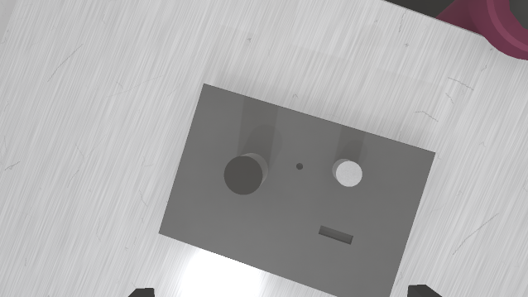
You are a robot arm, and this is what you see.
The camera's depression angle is 84°.
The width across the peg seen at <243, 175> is 1.0in.
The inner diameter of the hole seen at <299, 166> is 0.2in.
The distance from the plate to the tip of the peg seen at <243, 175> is 1.5in.
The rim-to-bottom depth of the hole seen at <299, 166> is 0.2in.
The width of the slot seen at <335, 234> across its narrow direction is 0.3in.
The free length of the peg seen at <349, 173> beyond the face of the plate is 1.0in.
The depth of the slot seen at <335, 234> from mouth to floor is 0.2in.
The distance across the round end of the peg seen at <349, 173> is 0.7in.
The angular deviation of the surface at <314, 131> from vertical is 90°.
